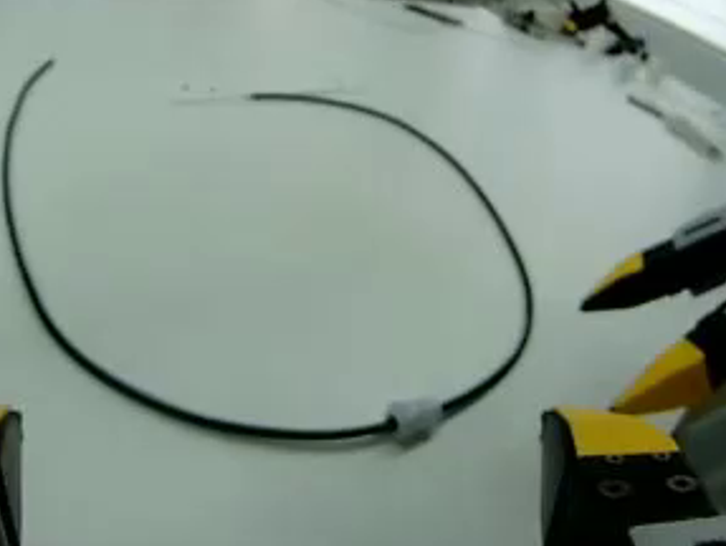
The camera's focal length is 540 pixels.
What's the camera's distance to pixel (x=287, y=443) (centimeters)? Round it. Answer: roughly 28 centimeters
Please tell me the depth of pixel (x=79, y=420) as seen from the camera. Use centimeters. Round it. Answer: roughly 25 centimeters
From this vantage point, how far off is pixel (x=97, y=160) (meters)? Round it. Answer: roughly 0.43 meters
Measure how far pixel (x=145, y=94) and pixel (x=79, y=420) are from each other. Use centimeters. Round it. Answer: roughly 44 centimeters
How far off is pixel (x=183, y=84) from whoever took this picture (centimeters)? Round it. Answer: roughly 60 centimeters
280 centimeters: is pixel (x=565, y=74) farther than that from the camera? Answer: no
